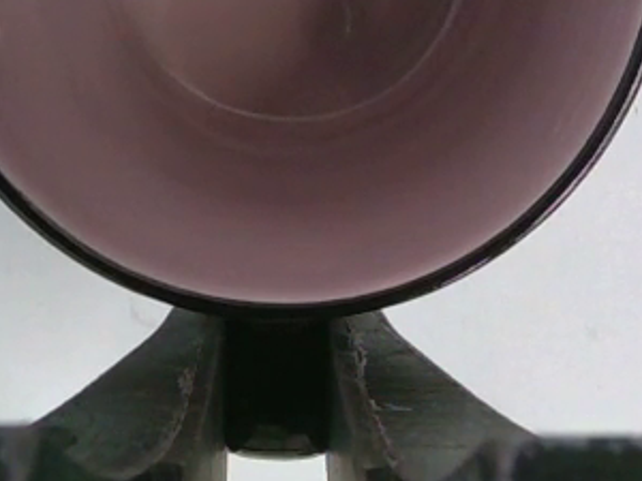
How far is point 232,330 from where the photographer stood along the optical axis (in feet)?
0.376

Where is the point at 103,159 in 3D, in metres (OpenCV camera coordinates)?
(-0.032, -0.012, 0.122)

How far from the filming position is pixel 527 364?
0.684 feet

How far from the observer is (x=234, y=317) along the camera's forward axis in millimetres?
112

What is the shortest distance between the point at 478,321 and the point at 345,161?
0.082 m

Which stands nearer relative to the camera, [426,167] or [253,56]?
[426,167]

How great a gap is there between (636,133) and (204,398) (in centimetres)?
13.4

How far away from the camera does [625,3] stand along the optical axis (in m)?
0.105

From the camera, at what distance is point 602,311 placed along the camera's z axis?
202 millimetres

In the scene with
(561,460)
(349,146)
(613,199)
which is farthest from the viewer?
(613,199)

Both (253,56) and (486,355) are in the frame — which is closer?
(253,56)

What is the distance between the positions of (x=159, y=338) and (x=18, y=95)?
0.127 ft

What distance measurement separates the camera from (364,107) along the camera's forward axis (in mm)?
147

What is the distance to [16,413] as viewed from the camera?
8.67 inches

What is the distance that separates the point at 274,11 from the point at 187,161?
0.033m

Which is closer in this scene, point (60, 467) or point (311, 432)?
point (60, 467)

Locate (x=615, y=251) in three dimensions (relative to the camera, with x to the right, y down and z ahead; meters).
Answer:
(0.068, 0.002, 0.196)

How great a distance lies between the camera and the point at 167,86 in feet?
0.470

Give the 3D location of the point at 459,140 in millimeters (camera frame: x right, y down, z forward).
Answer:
(21, -15, 127)

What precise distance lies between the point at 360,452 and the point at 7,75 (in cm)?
7.2

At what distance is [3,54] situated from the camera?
0.111 metres

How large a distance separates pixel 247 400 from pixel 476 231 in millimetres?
42

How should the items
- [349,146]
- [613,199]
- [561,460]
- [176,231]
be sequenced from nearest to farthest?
[561,460], [176,231], [349,146], [613,199]
